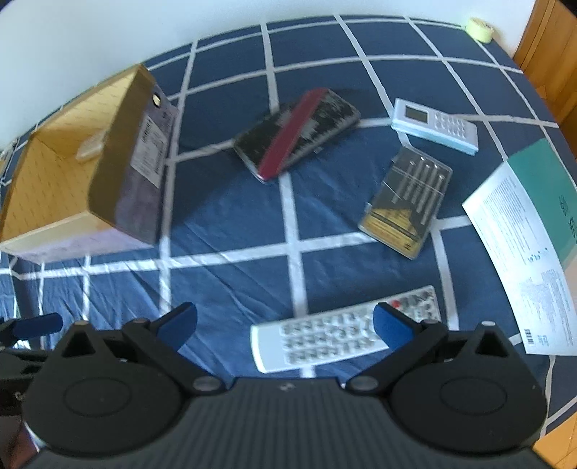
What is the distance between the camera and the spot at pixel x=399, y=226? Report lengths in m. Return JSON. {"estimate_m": 0.260}
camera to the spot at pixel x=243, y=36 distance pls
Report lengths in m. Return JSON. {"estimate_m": 0.422}
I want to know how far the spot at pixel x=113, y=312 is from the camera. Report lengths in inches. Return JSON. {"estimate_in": 11.6}
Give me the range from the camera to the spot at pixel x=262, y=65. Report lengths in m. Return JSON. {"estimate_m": 0.379}
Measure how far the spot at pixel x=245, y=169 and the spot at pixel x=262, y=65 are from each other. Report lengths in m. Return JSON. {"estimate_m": 0.217}
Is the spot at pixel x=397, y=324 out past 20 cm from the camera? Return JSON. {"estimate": false}
